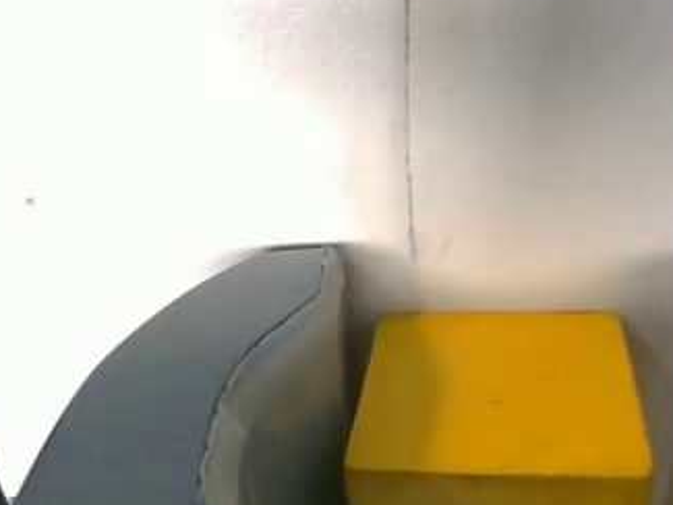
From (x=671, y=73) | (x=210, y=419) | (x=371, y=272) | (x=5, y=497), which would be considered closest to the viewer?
(x=210, y=419)

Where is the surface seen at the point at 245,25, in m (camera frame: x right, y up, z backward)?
(-0.013, 0.033, -0.122)

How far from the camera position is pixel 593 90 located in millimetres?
117

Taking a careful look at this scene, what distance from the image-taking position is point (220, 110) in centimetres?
12.8

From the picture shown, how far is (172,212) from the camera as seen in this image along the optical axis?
138mm

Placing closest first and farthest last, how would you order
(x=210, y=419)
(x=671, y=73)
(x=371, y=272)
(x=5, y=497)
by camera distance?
(x=210, y=419), (x=671, y=73), (x=371, y=272), (x=5, y=497)

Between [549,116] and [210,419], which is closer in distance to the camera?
[210,419]

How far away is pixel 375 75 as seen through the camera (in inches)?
4.80

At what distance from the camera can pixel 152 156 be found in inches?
5.25

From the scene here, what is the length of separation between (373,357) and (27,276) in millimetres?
67

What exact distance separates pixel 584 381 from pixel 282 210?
55 millimetres

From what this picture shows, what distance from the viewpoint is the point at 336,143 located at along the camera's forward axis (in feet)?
0.418

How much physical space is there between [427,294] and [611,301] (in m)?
0.030

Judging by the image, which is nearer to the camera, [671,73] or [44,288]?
[671,73]

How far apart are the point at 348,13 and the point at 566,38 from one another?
3.1 cm

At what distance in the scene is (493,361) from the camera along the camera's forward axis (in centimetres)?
12.4

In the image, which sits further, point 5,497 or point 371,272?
point 5,497

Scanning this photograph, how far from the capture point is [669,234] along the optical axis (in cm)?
12.5

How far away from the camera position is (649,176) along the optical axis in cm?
12.2

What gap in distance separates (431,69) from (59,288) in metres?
0.078

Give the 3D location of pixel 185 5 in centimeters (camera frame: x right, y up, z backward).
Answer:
(-2.2, 3.6, -12.2)

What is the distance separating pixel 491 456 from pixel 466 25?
60 millimetres

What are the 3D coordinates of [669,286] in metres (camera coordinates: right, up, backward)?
(0.053, -0.006, -0.129)
